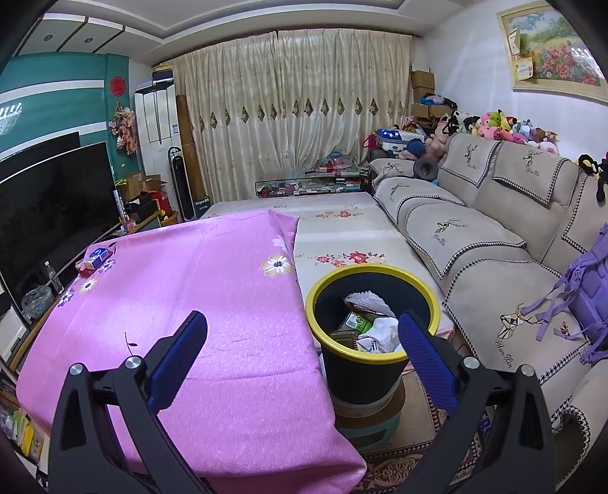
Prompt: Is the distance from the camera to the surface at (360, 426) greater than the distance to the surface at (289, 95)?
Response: no

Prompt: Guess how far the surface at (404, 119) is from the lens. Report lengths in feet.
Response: 7.8 feet

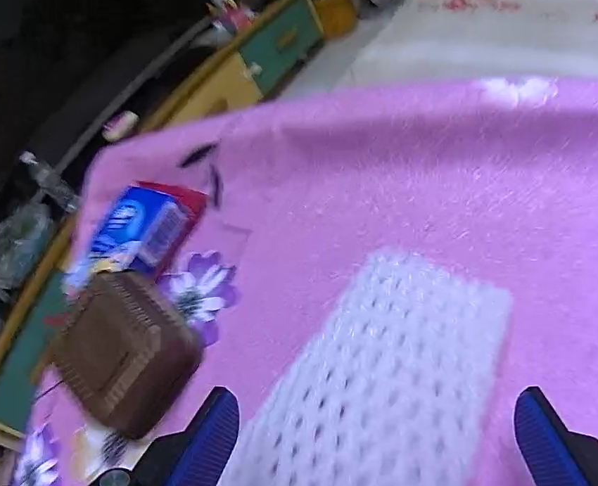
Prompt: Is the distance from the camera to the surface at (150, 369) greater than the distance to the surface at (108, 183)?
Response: no

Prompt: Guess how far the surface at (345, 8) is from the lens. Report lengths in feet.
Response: 6.3 feet

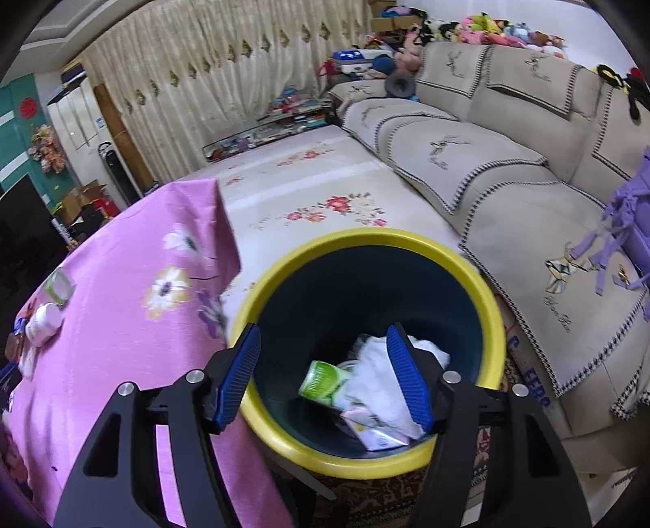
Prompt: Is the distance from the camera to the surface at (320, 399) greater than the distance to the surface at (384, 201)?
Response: no

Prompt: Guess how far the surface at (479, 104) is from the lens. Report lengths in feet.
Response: 3.2 feet

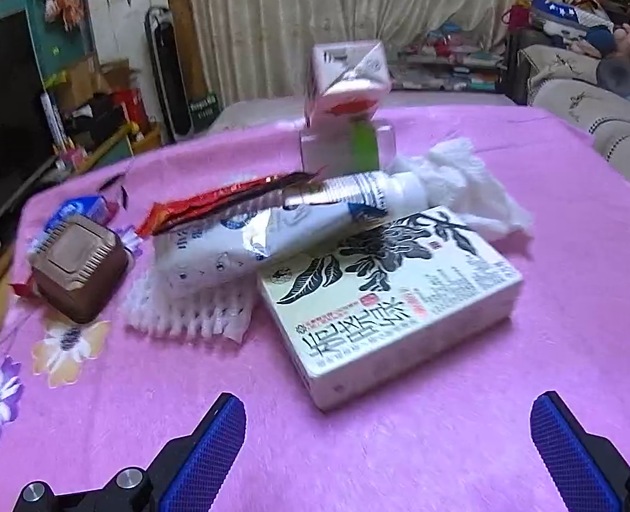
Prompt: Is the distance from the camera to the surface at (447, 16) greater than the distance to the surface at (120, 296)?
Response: yes

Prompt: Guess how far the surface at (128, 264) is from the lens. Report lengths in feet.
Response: 0.9 feet

